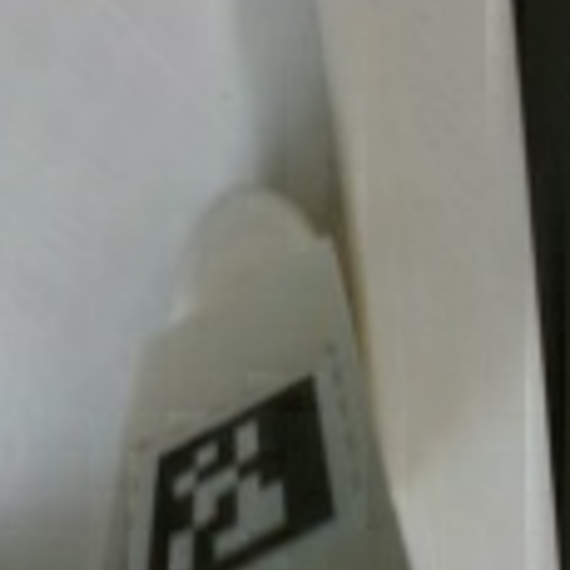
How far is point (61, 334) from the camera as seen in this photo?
0.150 m

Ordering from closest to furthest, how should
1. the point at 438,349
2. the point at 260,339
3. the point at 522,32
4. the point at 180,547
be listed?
the point at 180,547 < the point at 260,339 < the point at 438,349 < the point at 522,32

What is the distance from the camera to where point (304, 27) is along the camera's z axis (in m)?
0.145

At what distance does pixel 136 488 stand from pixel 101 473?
6.4cm

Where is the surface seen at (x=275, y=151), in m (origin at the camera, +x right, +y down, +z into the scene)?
(-0.002, -0.014, 0.147)

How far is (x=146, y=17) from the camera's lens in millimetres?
143

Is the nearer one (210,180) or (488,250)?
(488,250)

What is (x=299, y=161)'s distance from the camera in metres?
0.148

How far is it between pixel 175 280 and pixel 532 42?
7.2cm

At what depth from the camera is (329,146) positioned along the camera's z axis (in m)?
0.148

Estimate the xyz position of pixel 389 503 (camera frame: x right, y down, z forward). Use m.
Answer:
(0.010, 0.012, 0.076)

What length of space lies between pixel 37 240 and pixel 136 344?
2.1 cm

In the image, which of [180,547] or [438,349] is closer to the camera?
[180,547]

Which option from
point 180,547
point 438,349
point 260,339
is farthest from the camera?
point 438,349

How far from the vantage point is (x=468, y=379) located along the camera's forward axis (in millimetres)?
129

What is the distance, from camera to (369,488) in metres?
0.079

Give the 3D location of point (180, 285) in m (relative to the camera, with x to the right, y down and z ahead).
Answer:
(-0.020, 0.000, 0.149)

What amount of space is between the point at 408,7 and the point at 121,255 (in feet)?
0.201

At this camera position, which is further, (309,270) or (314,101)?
(314,101)

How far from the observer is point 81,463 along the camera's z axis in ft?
0.504

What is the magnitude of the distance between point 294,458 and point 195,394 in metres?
0.022

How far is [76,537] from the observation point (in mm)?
156

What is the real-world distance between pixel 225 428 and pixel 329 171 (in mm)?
60
